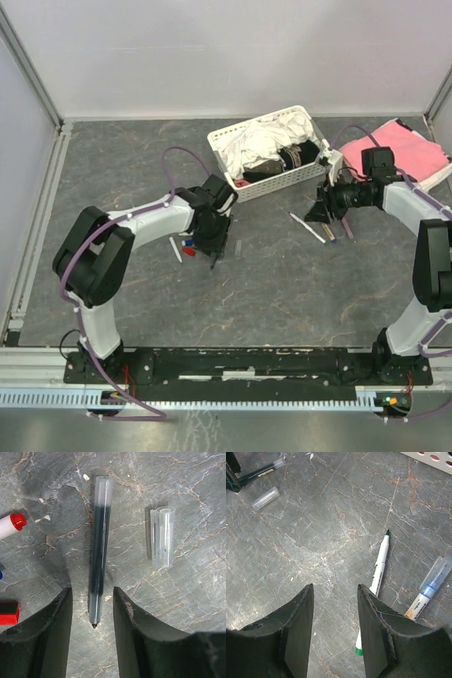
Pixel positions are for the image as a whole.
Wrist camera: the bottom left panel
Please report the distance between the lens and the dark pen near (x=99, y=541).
126 millimeters
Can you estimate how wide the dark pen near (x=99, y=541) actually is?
10 millimeters
